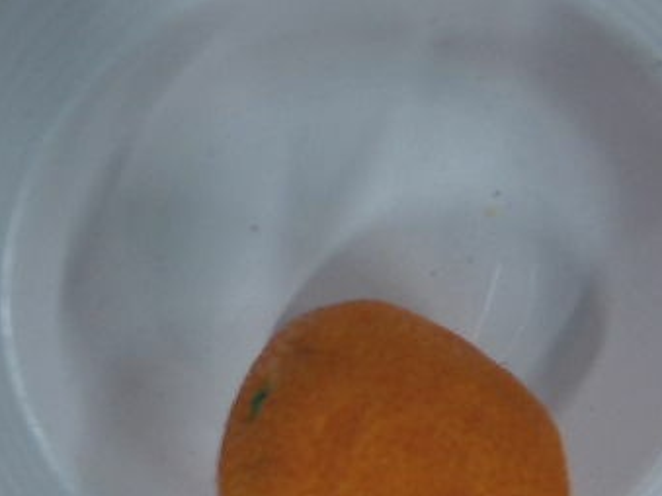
Please report the distance between the lens and pixel column 582, row 200. I need it in m. Leave out the unit. 0.261
Give me the direct distance from pixel column 59, row 332 to pixel column 582, row 200. I need it in m. Leave out the unit. 0.148
Distance of pixel column 618, row 330 from the lens? I need it in m. Leave out the unit. 0.271
Compute the norm of the vector from pixel column 618, row 330 to pixel column 545, row 221. I need it in m. Leave out the unit. 0.040
